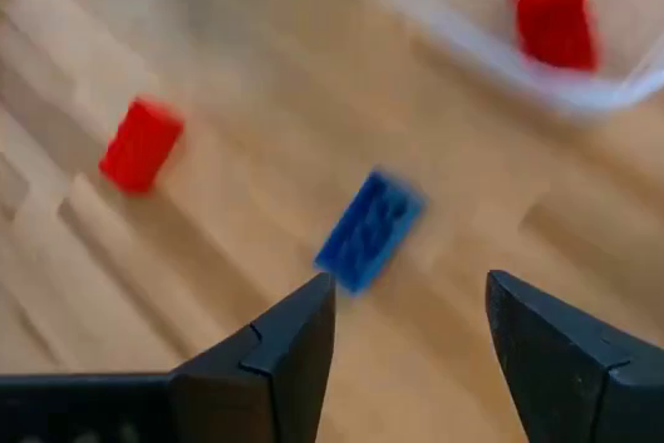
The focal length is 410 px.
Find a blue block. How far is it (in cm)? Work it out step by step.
Location: (369, 234)
Endpoints: (341, 213), (394, 249)
Span in the image = √((394 − 341)² + (249 − 213)²) = 64 px
True span ≈ 3.6 cm
Depth = focal length × true span ÷ span in the image = 410 × 3.6 ÷ 64 = 23.1 cm
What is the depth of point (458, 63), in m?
0.232
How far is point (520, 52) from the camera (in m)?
0.222
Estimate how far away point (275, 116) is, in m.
0.271
